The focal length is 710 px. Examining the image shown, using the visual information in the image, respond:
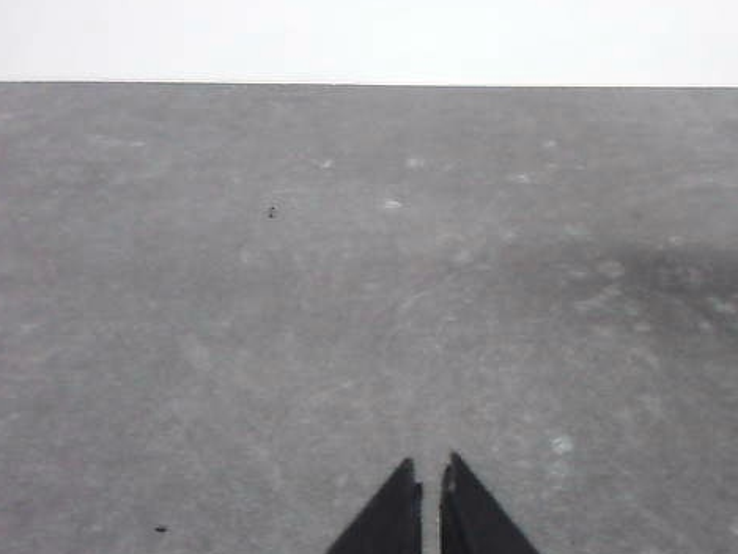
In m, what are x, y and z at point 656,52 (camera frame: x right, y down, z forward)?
(0.279, -0.218, 0.686)

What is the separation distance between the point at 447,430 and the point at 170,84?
0.542m

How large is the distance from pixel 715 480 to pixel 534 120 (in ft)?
1.378

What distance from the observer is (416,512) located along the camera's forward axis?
10.4 cm

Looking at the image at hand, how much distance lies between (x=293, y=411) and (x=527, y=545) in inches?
8.66

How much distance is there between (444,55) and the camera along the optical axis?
0.695 meters

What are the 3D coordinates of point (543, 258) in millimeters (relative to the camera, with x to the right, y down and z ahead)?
(102, -11, 412)

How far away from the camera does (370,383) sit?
1.051 feet

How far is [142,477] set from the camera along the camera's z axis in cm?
27.7

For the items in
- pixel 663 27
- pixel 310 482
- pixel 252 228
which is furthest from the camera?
pixel 663 27

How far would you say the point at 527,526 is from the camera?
248mm

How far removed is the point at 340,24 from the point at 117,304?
40.5 centimetres

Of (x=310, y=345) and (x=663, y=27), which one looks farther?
(x=663, y=27)

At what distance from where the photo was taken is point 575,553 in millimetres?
237

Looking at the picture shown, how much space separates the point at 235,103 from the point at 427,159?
214 mm

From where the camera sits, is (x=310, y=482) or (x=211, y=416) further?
(x=211, y=416)

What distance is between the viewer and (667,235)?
0.435 m

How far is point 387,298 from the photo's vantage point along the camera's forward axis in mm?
380

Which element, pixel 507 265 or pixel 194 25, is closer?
pixel 507 265

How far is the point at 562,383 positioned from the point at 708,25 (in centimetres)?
51.4

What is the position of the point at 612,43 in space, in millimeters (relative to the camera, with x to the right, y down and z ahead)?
(234, -224, 682)

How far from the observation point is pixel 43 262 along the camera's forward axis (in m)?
0.422

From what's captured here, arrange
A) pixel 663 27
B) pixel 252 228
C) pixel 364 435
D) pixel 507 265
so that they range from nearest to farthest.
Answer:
pixel 364 435, pixel 507 265, pixel 252 228, pixel 663 27
